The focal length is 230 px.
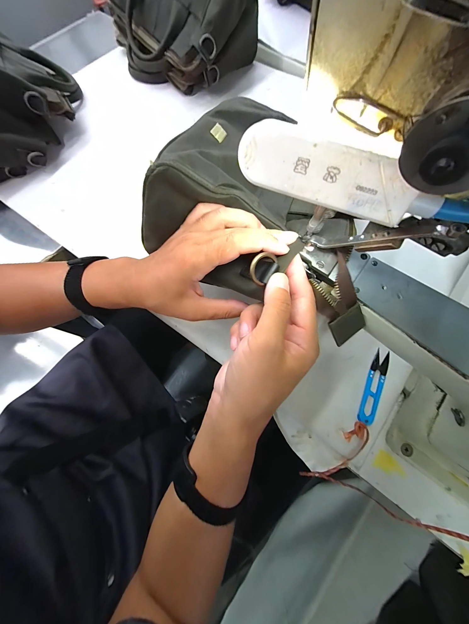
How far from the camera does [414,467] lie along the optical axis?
29.9cm

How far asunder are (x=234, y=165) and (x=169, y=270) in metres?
0.130

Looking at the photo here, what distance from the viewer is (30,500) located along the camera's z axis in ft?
0.936

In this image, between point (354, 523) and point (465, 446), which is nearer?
point (465, 446)

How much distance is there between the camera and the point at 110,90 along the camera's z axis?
47.7 centimetres

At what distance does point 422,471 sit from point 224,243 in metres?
0.378

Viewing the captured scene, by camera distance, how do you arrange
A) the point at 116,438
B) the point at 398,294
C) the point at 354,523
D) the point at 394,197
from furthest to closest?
the point at 354,523 > the point at 116,438 > the point at 398,294 > the point at 394,197

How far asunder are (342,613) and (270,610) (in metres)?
0.167

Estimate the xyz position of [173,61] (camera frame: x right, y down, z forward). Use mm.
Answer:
(-116, -478, 439)

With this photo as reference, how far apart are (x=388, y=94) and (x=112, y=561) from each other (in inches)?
20.93

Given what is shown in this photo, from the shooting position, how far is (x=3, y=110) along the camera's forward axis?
364mm

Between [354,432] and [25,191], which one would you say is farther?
[25,191]

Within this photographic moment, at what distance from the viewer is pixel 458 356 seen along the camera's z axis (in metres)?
0.187

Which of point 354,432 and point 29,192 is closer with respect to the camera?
point 354,432

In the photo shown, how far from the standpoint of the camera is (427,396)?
0.956 ft

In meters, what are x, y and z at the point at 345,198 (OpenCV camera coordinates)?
(0.049, -0.050, 0.101)

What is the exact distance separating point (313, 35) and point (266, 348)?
0.496ft

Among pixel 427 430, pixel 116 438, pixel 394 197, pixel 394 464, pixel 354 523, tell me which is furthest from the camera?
pixel 354 523

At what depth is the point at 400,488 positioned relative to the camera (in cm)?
29.6

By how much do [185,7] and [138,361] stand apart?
66.2 cm

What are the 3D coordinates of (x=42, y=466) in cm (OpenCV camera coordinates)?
(-26.4, 21.3, 31.7)

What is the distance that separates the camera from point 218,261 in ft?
0.655

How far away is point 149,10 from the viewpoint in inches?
17.41
